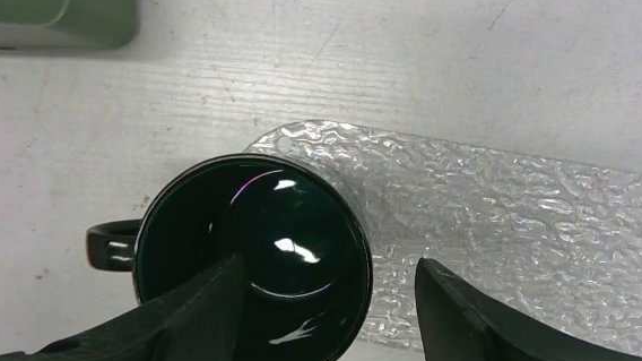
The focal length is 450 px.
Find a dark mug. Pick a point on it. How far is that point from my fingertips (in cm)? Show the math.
Where the fingertips would meet: at (327, 267), depth ~ 14.9 cm
Dark mug: at (265, 209), depth ~ 23.6 cm
Ahead = object depth - fingertip depth = 23.6 - 14.9 = 8.7 cm
Right of the fingertips ~ -3.5 cm
Down from the fingertips ~ -1.9 cm
Straight-line distance = sqrt(ahead**2 + right**2 + down**2) = sqrt(8.7**2 + (-3.5)**2 + (-1.9)**2) = 9.6 cm
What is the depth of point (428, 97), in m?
0.230
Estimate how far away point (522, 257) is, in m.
0.240
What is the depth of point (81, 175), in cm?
25.1
